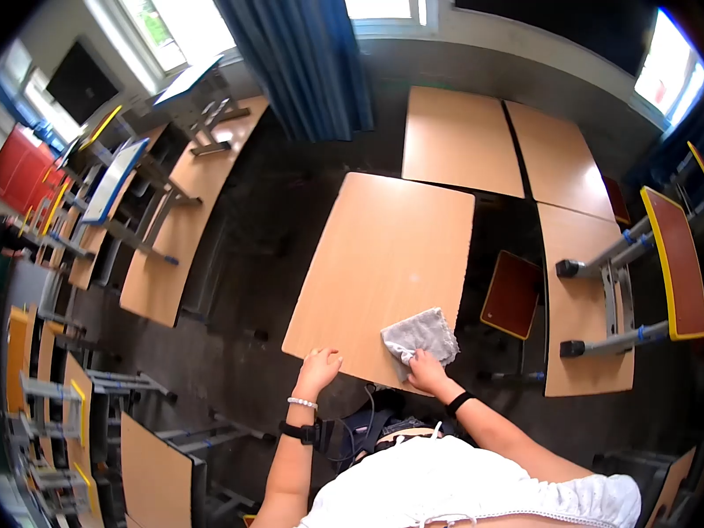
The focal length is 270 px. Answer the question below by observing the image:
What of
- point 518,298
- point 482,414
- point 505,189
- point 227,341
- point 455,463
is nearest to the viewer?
point 455,463

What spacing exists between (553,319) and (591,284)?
19.5 cm

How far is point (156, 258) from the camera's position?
92.8 centimetres

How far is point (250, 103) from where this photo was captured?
1198mm

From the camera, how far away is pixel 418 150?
3.003ft

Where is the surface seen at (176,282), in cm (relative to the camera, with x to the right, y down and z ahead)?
(-66.5, 6.1, 87.4)

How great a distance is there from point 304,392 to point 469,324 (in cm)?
110.9

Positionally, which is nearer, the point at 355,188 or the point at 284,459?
the point at 284,459

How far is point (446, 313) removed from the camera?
0.704 meters

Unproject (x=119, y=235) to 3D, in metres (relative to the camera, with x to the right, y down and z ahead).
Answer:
(-0.909, -0.130, 0.771)

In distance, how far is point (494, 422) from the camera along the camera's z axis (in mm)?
369

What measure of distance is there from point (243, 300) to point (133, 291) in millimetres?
741

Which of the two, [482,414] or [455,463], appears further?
[482,414]

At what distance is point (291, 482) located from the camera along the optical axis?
1.077ft

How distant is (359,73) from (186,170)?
37.00 inches

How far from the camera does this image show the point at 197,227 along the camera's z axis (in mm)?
950

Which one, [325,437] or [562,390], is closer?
[325,437]

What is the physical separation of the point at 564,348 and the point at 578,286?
0.684ft

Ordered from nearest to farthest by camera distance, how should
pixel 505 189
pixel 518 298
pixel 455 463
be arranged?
1. pixel 455 463
2. pixel 505 189
3. pixel 518 298

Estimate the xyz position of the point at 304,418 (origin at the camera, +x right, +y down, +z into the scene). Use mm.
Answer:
(-81, 261, 403)

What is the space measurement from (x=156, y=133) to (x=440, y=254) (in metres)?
1.998

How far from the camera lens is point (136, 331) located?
1.547m

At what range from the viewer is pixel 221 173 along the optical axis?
3.450 feet
